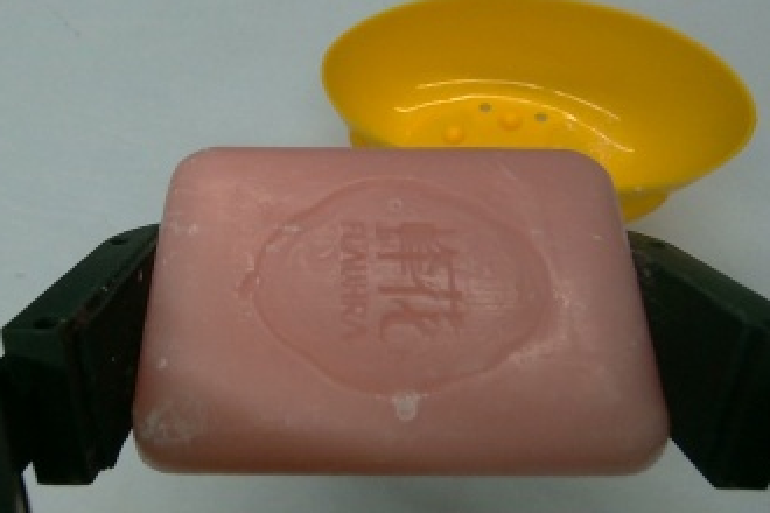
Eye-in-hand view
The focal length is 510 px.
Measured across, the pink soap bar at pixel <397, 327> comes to 5.0 cm.
